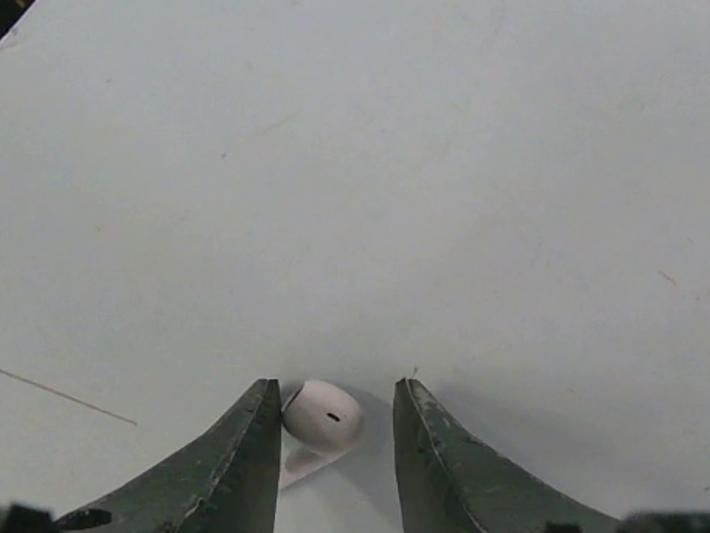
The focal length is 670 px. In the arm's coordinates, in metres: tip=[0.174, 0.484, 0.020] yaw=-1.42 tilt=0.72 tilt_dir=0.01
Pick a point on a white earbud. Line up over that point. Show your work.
White earbud: at (322, 411)
Where the gripper would land: (336, 390)
Error right in the picture ~ -0.003 m
Error up in the picture ~ -0.005 m
Picture right, in the arm's axes = (cos(yaw), sin(yaw)) = (cos(-1.42), sin(-1.42)) = (0.150, -0.989)
Picture up, in the arm's axes = (-sin(yaw), cos(yaw)) = (0.989, 0.150)
Move = error right * picture right + error up * picture up = -0.003 * (0.150, -0.989) + (-0.005) * (0.989, 0.150) = (-0.005, 0.002) m
Target = tip + move = (0.174, 0.484) + (-0.005, 0.002) = (0.169, 0.486) m
Distance to move = sqrt((-0.005)**2 + 0.002**2) = 0.005 m
Lined up to begin with (within 0.02 m)? 0.005 < 0.02, so yes
